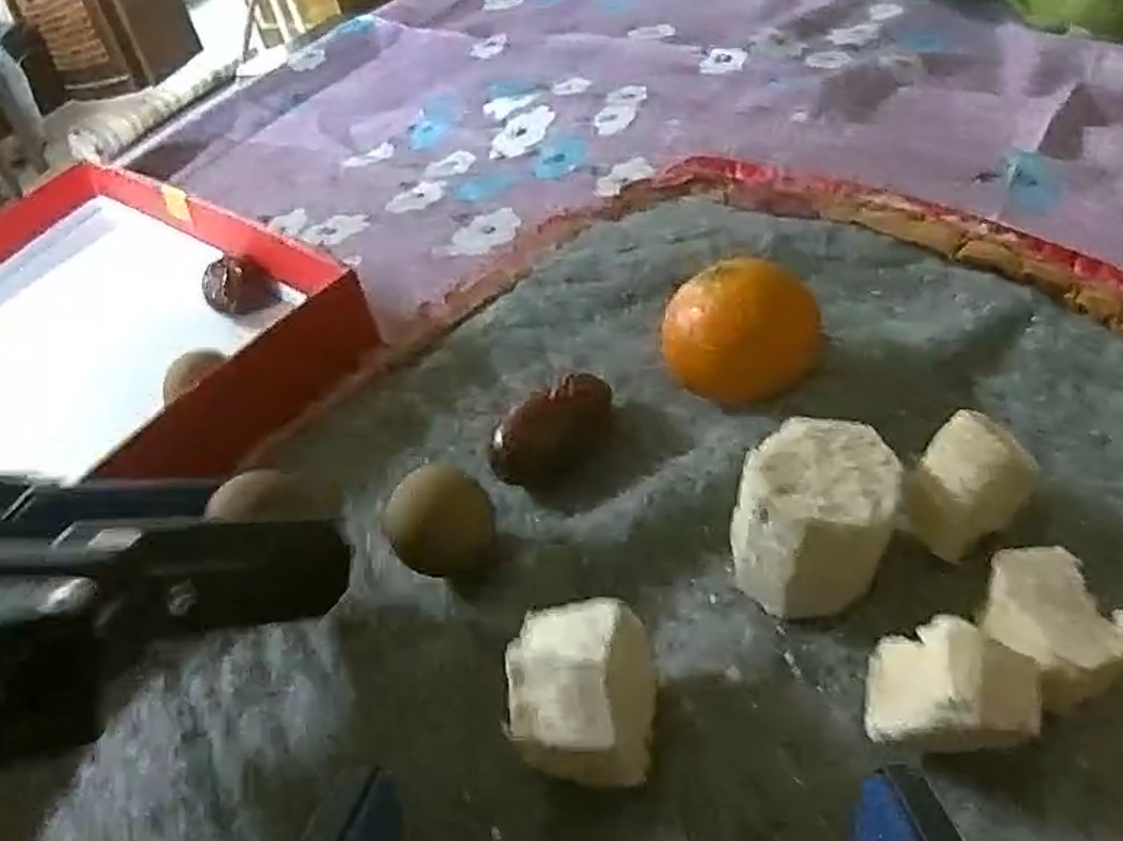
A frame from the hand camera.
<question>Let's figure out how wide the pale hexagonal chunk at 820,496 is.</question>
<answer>2.6 centimetres</answer>
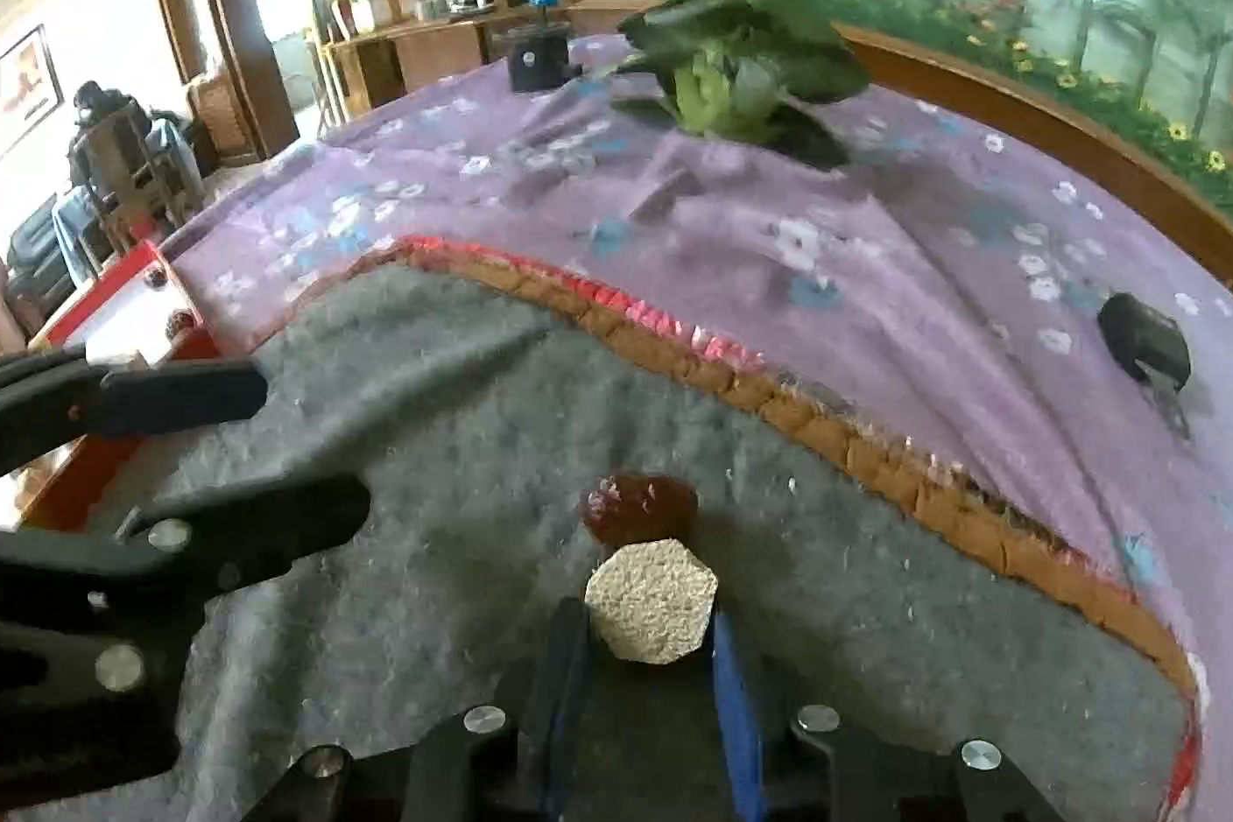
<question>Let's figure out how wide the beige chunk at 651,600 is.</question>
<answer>2.7 centimetres</answer>
